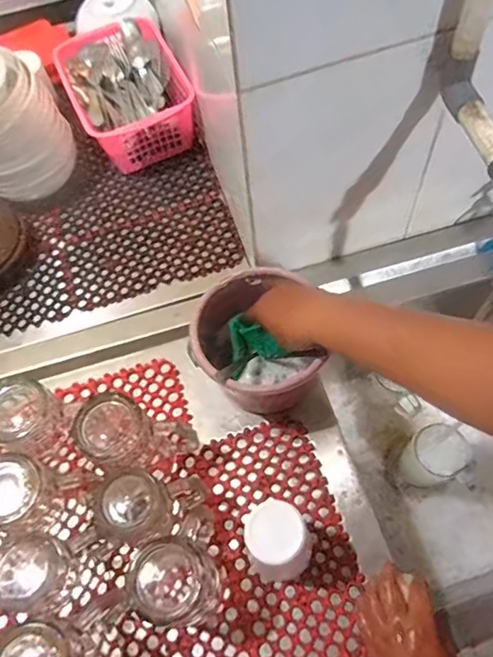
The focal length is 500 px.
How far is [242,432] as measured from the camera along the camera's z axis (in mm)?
686

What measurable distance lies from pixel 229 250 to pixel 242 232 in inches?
1.57

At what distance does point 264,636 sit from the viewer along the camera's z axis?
1.852 feet

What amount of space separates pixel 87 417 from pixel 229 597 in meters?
0.277

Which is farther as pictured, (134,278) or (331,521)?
(134,278)

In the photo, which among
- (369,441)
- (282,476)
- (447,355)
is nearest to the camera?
(447,355)

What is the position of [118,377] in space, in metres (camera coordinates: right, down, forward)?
(-0.189, 0.074, 0.737)

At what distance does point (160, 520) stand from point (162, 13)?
1.051 metres

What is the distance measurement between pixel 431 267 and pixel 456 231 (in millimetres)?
80

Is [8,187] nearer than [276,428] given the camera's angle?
No

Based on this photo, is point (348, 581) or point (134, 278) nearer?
point (348, 581)

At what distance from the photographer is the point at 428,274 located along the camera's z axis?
2.714 feet

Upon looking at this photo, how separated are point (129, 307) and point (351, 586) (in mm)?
513

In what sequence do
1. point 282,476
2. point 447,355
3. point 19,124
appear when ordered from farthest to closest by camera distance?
point 19,124
point 282,476
point 447,355

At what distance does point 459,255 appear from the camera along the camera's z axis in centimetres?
81.3

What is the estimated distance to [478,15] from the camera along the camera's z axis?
47.6 cm

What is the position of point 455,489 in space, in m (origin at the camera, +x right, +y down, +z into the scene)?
(0.388, 0.299, 0.900)

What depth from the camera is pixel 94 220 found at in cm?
88.9

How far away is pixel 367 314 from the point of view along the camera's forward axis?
488 millimetres

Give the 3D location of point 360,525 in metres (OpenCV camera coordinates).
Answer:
(0.145, 0.251, 0.618)

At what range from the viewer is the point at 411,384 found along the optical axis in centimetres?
43.6

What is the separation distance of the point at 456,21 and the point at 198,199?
0.489 m

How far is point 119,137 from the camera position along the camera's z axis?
2.845 ft
